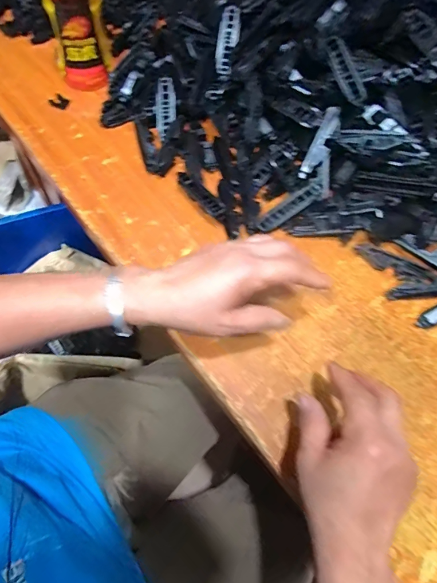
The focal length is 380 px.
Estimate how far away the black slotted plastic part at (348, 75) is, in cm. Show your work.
Edges: (330, 37), (360, 107)
Actual size ≈ 8.1 cm
Apparent size = √((360 - 330)² + (107 - 37)²) = 76 px
Depth = focal length × actual size / apparent size = 380 × 8.1 / 76 = 40.5 cm
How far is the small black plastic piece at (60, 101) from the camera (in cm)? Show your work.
Edges: (49, 98), (66, 108)
Actual size ≈ 2.6 cm
Apparent size = √((66 - 49)² + (108 - 98)²) = 20 px
Depth = focal length × actual size / apparent size = 380 × 2.6 / 20 = 49.4 cm
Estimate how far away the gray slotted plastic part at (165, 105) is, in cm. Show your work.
Edges: (165, 76), (163, 141)
Actual size ≈ 8.0 cm
Apparent size = √((165 - 163)² + (141 - 76)²) = 65 px
Depth = focal length × actual size / apparent size = 380 × 8.0 / 65 = 46.8 cm
